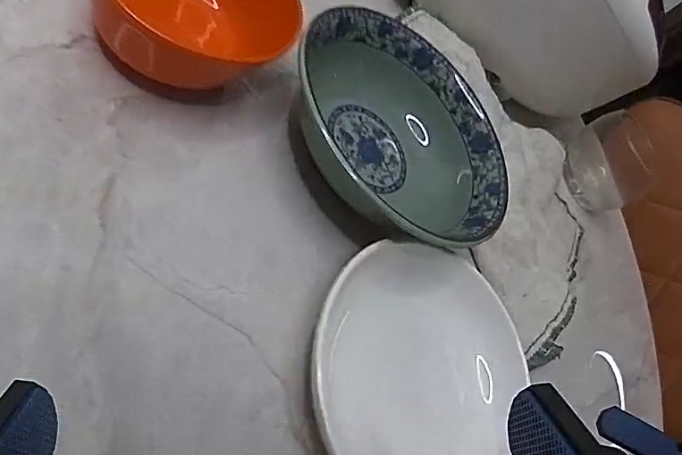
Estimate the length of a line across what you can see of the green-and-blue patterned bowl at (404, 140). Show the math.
Actual size ~ 14.3 cm
Edges: (311, 24), (483, 240)
Apparent size = sqrt((483 - 311)**2 + (240 - 24)**2) = 276 px
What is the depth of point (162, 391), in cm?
20.5
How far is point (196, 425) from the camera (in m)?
0.207
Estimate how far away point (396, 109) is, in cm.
33.6
